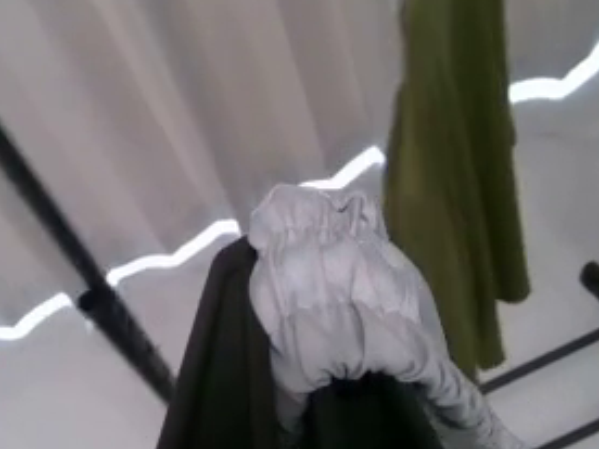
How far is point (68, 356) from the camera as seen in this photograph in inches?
60.08

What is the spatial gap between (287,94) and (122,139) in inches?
13.79

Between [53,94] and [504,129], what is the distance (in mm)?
863

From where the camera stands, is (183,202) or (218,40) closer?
(218,40)

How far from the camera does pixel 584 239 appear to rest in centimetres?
145.8

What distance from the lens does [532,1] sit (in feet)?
5.092

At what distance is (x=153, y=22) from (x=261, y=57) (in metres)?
0.241

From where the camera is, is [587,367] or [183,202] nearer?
[587,367]

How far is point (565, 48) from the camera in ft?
5.513

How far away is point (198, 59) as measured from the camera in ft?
4.393

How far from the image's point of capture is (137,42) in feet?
4.117

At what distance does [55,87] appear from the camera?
4.088 ft

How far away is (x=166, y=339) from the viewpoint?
4.929 feet

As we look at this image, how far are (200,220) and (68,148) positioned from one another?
0.381 meters

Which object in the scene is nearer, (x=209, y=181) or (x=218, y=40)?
(x=218, y=40)

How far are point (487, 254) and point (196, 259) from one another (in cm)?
94.8

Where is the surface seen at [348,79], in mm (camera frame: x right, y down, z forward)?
(96, -299, 1518)

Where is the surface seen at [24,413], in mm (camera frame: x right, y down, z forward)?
(-599, 413, 1457)

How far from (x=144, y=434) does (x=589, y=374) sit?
2.727 ft

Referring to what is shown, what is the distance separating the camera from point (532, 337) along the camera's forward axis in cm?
134.8

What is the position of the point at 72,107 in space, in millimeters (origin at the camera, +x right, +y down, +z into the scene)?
(-423, -218, 1289)
